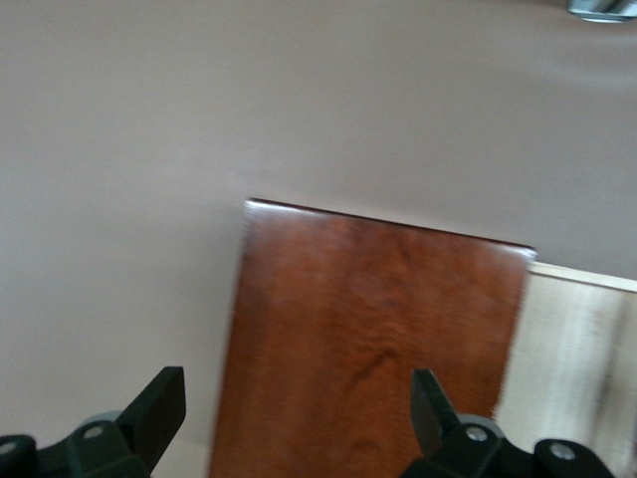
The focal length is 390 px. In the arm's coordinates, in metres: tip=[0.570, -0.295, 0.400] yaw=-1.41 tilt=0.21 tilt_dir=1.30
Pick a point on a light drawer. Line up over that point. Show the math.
Light drawer: pixel (577, 369)
Going straight down, the gripper lands at: (350, 310)
Error right in the image ≈ 0.227 m
Error up in the image ≈ -0.078 m
Image right, in the arm's axes = (cos(yaw), sin(yaw)) = (cos(-1.41), sin(-1.41)) = (0.160, -0.987)
Image up, in the arm's axes = (-sin(yaw), cos(yaw)) = (0.987, 0.160)
Move = error right * image right + error up * image up = 0.227 * (0.160, -0.987) + (-0.078) * (0.987, 0.160) = (-0.041, -0.237) m
Target = tip + move = (0.570, -0.295) + (-0.041, -0.237) = (0.529, -0.532) m
Length of the move = sqrt((-0.041)^2 + (-0.237)^2) = 0.241 m
Lined up before the move (within 0.02 m)? 0.241 >= 0.02, so no
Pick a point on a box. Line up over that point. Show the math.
Box: pixel (373, 339)
Going straight down, the gripper lands at: (350, 310)
Error right in the image ≈ 0.020 m
Error up in the image ≈ -0.027 m
Image right, in the arm's axes = (cos(yaw), sin(yaw)) = (cos(-1.41), sin(-1.41)) = (0.160, -0.987)
Image up, in the arm's axes = (-sin(yaw), cos(yaw)) = (0.987, 0.160)
Move = error right * image right + error up * image up = 0.020 * (0.160, -0.987) + (-0.027) * (0.987, 0.160) = (-0.023, -0.024) m
Target = tip + move = (0.570, -0.295) + (-0.023, -0.024) = (0.547, -0.319) m
Length of the move = sqrt((-0.023)^2 + (-0.024)^2) = 0.033 m
Lined up before the move (within 0.02 m)? 0.033 >= 0.02, so no
